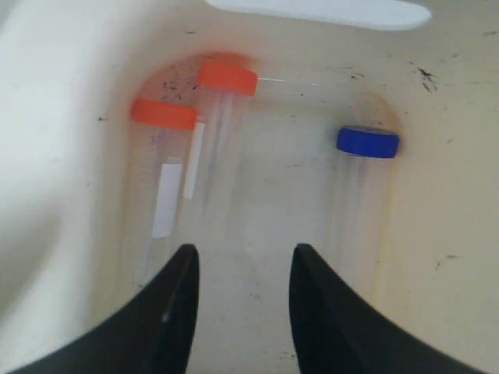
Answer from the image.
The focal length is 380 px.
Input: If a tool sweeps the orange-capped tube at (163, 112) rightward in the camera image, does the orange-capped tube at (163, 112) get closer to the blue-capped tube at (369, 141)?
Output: yes
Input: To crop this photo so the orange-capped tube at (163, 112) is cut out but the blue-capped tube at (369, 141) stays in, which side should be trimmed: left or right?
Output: left
